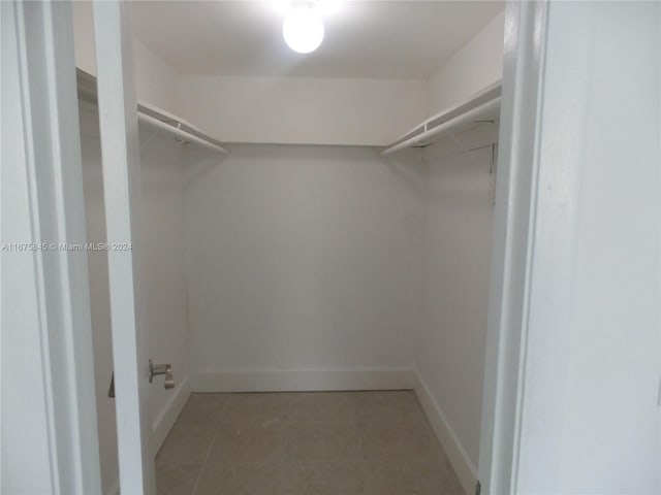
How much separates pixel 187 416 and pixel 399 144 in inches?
92.4

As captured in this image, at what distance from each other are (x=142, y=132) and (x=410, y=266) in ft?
6.77

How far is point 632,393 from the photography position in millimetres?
722

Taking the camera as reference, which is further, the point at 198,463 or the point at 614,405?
the point at 198,463

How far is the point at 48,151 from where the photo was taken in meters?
0.65

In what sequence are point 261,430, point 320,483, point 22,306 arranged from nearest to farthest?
point 22,306
point 320,483
point 261,430

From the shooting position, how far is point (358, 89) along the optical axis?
2797 mm

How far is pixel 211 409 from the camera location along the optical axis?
2781 millimetres

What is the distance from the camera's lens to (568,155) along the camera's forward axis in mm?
638

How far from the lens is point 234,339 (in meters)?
3.02

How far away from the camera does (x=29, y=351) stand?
667 millimetres

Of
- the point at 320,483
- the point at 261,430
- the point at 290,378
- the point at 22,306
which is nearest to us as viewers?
the point at 22,306

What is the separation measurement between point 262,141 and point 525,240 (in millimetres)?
2403

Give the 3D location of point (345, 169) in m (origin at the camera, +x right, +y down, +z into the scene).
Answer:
(0.11, -0.60, 2.89)

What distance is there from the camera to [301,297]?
3004 millimetres

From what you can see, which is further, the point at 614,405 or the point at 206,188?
the point at 206,188

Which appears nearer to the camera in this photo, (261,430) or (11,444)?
(11,444)

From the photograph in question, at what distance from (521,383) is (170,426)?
2.52m

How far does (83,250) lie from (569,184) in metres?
0.89

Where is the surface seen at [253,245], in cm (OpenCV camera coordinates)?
(-60, -1, 294)

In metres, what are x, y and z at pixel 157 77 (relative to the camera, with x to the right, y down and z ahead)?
(-1.06, -1.04, 2.33)

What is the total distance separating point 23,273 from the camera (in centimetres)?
65

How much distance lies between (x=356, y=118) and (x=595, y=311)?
94.8 inches
